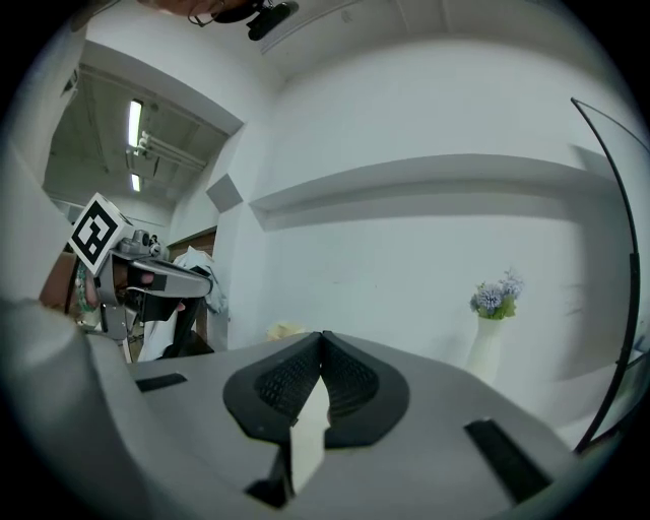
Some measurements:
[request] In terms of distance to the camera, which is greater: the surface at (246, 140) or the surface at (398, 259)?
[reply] The surface at (246, 140) is more distant.
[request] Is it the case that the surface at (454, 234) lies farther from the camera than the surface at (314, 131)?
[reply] no
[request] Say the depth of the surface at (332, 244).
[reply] Roughly 722 mm from the viewpoint.
